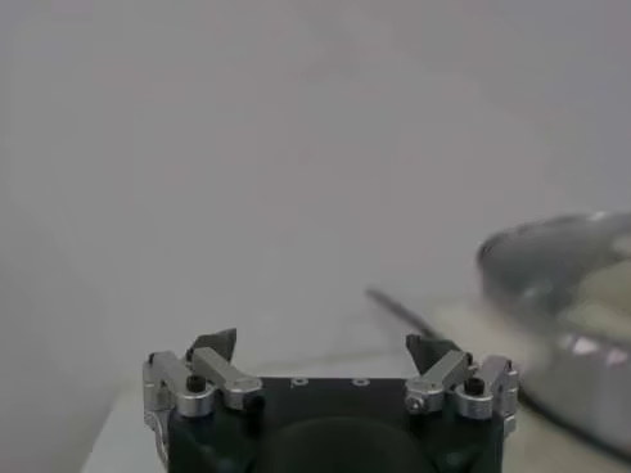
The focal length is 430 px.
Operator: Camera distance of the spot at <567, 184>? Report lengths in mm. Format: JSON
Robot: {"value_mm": 526}
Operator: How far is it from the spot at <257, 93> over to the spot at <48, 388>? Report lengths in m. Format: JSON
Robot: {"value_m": 0.426}
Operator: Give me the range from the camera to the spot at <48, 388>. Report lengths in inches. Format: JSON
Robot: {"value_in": 19.4}
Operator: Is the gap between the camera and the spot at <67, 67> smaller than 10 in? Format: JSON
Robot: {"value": false}
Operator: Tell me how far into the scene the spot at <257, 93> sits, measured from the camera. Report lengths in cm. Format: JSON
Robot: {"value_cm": 44.0}
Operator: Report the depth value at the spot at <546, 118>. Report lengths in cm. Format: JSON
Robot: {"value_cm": 49.9}
